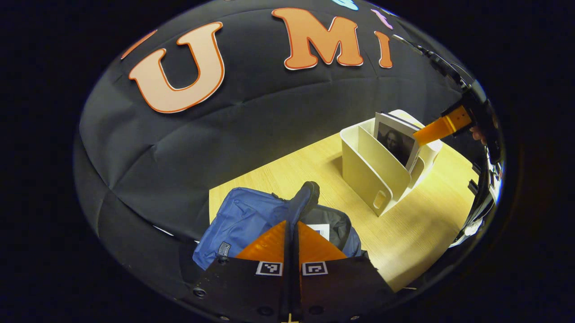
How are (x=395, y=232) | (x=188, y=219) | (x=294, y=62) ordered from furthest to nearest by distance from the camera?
(x=188, y=219) > (x=294, y=62) > (x=395, y=232)

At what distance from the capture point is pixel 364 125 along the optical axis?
391mm

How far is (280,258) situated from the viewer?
76 mm

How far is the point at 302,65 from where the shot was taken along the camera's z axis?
1.123ft

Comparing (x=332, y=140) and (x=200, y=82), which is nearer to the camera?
(x=200, y=82)

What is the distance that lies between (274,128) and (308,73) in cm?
25.9

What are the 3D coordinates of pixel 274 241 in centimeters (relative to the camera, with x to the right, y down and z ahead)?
(-1.0, 7.1, 10.0)

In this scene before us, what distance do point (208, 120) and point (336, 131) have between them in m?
0.553

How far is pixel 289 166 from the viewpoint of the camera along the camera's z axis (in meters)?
0.584

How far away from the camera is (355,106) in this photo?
0.569 meters

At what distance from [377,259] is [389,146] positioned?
0.361 m

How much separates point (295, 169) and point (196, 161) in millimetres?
389

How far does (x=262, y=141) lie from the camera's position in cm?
52.7

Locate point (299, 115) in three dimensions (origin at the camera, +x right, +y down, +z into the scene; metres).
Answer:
(0.047, -0.207, 0.499)

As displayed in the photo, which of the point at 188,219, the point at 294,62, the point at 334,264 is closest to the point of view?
the point at 334,264

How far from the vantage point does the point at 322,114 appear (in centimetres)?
53.6

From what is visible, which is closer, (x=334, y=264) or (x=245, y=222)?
(x=334, y=264)

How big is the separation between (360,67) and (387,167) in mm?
474

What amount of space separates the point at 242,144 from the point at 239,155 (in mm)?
61

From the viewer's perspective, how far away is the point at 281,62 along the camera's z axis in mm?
318

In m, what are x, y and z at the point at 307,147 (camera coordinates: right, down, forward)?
(0.095, -0.085, 0.640)

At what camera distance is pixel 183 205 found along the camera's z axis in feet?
1.595

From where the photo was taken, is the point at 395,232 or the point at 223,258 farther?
the point at 395,232
